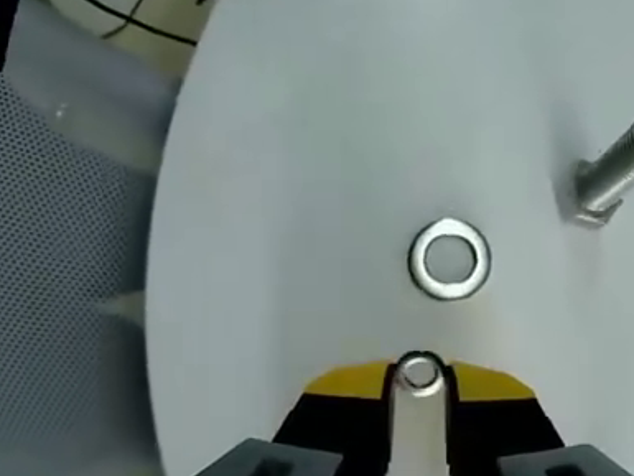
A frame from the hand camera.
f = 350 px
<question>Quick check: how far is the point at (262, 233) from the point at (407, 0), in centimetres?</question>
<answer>I'd say 16.4 cm.</answer>
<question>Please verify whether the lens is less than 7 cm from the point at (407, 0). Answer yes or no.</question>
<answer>no</answer>
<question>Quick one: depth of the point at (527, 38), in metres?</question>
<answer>Maybe 0.149 m.</answer>
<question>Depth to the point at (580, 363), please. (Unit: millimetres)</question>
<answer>Around 111 mm.</answer>
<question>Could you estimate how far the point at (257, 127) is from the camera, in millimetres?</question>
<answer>Around 179 mm.</answer>
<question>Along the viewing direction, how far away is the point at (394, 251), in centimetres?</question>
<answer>Looks like 14.5 cm.</answer>
